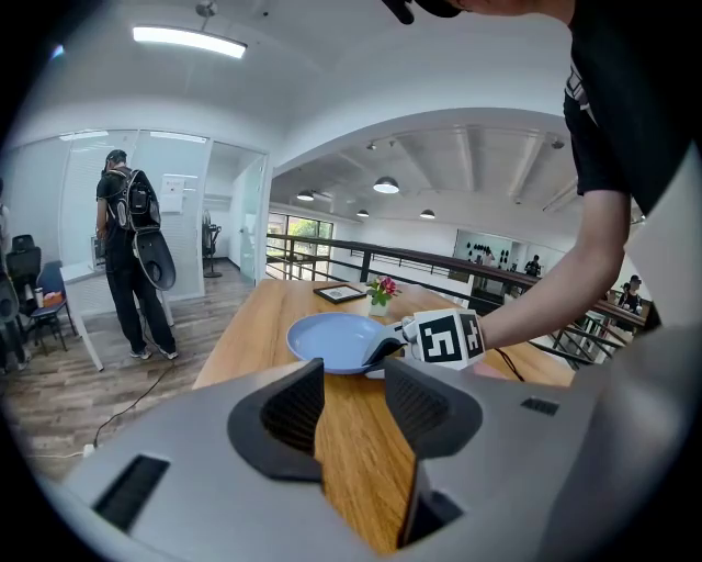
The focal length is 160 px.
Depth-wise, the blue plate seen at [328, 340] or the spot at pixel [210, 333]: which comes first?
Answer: the blue plate seen at [328, 340]
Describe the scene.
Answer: A gripper is held over a wooden table with a plate, a small potted plant and a dark-framed flat item, while someone's arm reaches in from the right. The room is bright and white, with a railing beyond the table. On the left, a person in dark clothes wearing a backpack stands with their back to the camera.
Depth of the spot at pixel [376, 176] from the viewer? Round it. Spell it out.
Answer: four hundred ninety-three centimetres
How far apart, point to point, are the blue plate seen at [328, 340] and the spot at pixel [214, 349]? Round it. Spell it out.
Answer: twenty-seven centimetres
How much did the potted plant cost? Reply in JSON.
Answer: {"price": null, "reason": "can't tell from the photo"}
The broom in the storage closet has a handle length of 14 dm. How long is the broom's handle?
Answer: 14 dm
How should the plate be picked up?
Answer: Grip the rim gently, keeping it level.
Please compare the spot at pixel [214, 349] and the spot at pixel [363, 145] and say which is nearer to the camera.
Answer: the spot at pixel [214, 349]
